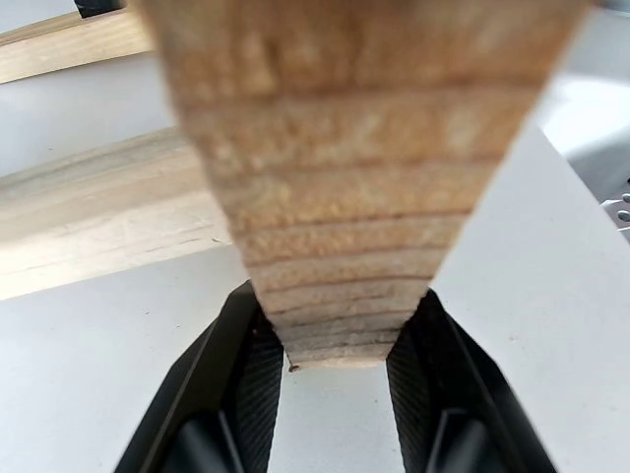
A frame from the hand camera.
| the point at [252, 304] observed depth | 0.067 meters |
| viewer distance to the point at [309, 310] | 0.063 meters |
| estimated 3D distance, the point at [561, 331] to the point at [298, 239] | 0.088 meters |
| the point at [561, 331] depth value | 0.089 meters |
| depth at the point at [298, 239] | 0.052 meters |
